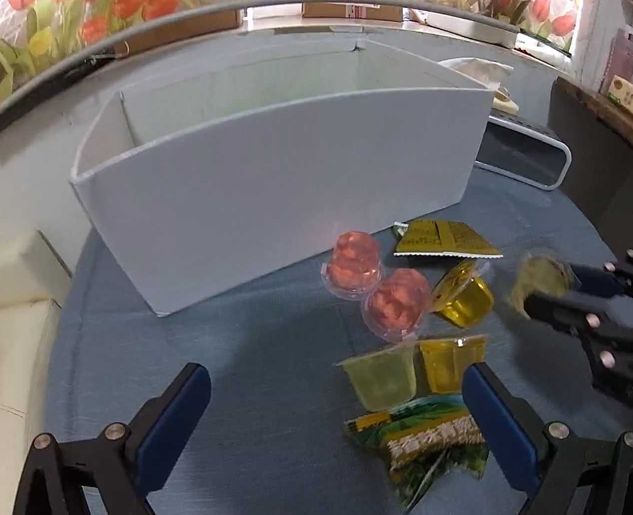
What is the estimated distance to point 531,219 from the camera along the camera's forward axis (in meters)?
0.260

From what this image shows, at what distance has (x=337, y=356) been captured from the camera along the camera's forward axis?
0.584 ft

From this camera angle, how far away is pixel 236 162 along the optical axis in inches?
5.80

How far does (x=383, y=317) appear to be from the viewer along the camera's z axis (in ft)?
0.589

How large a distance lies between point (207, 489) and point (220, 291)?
13.2 centimetres

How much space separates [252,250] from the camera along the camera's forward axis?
19.7 cm

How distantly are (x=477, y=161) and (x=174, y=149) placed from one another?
1.062 ft

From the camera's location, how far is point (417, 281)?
0.572 feet

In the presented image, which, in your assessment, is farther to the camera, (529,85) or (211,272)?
(529,85)

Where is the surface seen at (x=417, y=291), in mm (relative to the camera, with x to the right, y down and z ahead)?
(59, 20, 172)

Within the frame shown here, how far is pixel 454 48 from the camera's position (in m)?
0.416

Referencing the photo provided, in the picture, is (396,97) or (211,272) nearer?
(396,97)

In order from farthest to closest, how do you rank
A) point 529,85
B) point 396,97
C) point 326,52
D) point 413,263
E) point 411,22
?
point 411,22, point 529,85, point 326,52, point 413,263, point 396,97

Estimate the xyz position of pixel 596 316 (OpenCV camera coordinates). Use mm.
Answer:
(144, 28, 106)

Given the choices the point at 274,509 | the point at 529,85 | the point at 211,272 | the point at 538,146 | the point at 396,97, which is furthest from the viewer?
the point at 529,85

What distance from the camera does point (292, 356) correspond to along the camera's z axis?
17.8cm

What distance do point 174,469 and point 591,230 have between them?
17.85 inches

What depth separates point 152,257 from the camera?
161 mm

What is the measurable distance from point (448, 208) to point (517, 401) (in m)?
0.226

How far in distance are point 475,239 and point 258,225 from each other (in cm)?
14.5

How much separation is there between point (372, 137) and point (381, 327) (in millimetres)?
117

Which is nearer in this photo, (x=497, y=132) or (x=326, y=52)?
(x=497, y=132)

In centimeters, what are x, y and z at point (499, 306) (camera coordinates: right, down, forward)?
(13.5, 3.5, 19.5)
